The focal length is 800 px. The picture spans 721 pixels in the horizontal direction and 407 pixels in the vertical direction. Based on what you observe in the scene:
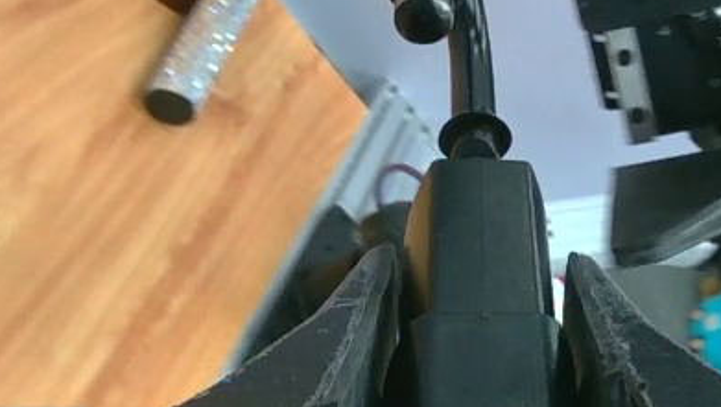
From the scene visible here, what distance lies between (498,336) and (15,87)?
50.2 centimetres

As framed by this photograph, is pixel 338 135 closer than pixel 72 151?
No

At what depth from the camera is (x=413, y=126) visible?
0.889 meters

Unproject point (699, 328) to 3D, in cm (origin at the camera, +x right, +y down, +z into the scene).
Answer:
(167.8, 62.6, 376.2)

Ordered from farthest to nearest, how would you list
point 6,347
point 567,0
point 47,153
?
point 567,0, point 47,153, point 6,347

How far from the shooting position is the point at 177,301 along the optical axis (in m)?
0.573

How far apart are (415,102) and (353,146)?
0.135 meters

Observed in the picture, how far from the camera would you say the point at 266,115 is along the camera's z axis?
70.9cm

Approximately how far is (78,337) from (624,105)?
379 mm

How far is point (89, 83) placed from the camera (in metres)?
0.583

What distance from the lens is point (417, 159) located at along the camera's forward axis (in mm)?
873

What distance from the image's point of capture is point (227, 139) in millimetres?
663

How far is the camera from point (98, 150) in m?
0.569

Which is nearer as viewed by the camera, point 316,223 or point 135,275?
point 135,275

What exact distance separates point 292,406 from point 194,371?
19.79 inches

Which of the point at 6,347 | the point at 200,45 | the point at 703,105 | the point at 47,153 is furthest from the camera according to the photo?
the point at 200,45

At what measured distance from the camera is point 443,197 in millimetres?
122

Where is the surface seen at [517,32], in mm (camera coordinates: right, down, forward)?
(161, -176, 798)

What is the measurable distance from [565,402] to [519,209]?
0.101 feet

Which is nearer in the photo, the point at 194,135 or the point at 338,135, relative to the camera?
the point at 194,135

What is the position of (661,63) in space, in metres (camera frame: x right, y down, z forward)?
(0.098, -0.046, 0.246)

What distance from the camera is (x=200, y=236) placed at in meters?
0.608

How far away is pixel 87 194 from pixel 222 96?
0.162 meters
